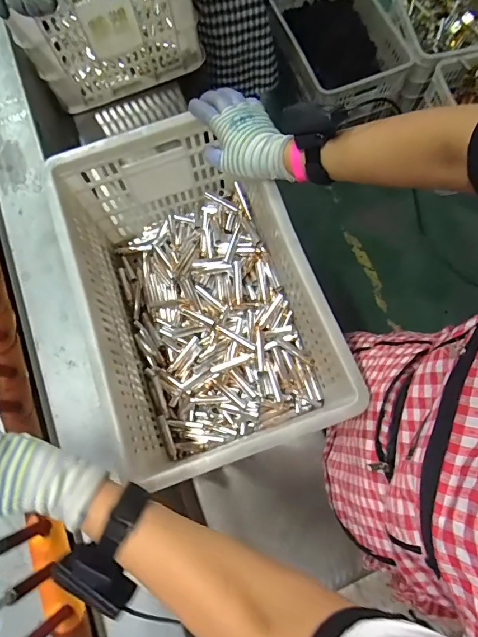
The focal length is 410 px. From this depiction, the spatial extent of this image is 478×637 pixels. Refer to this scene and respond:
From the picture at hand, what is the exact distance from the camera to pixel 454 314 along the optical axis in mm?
1512

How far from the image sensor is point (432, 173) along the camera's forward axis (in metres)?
0.402

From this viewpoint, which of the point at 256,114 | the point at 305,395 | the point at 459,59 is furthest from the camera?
the point at 459,59

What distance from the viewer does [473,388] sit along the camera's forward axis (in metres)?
0.303

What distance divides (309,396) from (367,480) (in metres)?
0.221

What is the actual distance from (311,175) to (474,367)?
0.296 metres

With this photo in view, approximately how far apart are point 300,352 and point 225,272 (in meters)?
0.193

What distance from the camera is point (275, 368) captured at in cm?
68.5

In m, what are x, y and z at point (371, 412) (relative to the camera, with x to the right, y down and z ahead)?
(0.160, 0.113, 0.497)

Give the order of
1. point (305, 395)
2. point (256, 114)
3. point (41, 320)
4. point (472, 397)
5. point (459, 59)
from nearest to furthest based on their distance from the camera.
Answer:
point (472, 397)
point (256, 114)
point (41, 320)
point (305, 395)
point (459, 59)

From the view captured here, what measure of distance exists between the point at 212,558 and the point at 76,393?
331mm

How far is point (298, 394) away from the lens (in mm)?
694

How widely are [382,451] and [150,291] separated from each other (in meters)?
0.485

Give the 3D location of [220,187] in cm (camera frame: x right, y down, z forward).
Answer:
(-3.5, -24.4, 76.3)

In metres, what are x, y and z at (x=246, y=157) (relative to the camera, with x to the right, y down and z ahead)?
(0.010, -0.209, 0.534)

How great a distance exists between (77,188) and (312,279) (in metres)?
0.393

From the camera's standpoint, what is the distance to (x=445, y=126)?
37.1cm

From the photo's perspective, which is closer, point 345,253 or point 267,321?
point 267,321

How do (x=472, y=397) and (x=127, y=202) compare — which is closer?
(x=472, y=397)

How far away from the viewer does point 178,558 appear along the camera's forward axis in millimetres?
335

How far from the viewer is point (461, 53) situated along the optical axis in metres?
1.423

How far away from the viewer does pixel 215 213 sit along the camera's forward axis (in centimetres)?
76.7

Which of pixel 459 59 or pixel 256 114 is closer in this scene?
pixel 256 114
